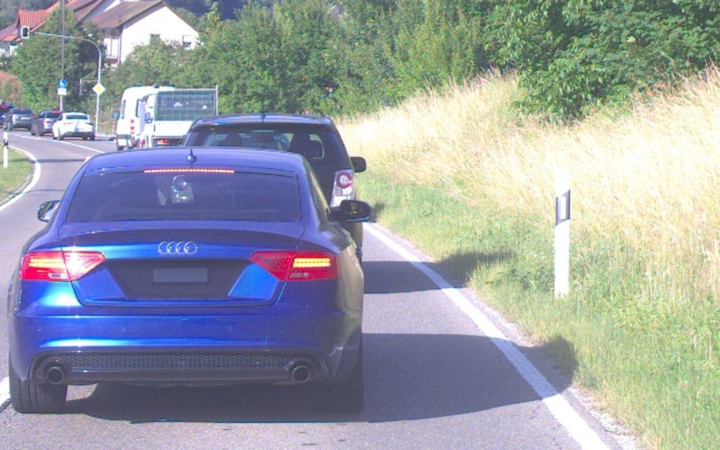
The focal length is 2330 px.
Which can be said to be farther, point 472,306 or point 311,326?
point 472,306

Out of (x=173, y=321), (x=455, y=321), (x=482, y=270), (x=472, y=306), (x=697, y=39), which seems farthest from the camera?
(x=697, y=39)

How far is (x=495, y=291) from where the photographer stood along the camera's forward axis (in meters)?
21.3

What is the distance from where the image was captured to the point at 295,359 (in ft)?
36.5

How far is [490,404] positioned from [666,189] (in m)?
11.5

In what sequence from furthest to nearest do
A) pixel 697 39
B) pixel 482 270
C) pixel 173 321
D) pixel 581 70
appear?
pixel 581 70 > pixel 697 39 > pixel 482 270 > pixel 173 321

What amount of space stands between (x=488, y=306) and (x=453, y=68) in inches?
2000

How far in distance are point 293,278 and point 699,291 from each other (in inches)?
210

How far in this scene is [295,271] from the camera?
1120cm

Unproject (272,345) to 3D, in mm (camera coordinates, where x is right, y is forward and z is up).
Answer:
(-417, 11087, -567)

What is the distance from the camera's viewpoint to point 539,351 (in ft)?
52.2

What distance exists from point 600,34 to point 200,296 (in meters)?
38.8

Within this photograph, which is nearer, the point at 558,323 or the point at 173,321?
the point at 173,321

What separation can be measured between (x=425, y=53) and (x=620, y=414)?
62.5m

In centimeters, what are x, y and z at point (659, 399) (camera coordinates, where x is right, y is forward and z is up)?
(156, 1218, -90)

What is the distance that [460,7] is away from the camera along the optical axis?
2780 inches

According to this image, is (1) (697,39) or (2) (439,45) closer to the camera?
(1) (697,39)

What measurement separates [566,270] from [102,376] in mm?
9988

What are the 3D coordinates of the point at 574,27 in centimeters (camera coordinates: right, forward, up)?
(448, 4850, 409)

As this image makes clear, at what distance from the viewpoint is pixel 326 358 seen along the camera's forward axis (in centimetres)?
1117

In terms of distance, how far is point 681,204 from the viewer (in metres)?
23.1

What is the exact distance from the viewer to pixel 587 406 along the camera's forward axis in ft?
42.0

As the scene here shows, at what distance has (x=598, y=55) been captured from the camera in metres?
47.8
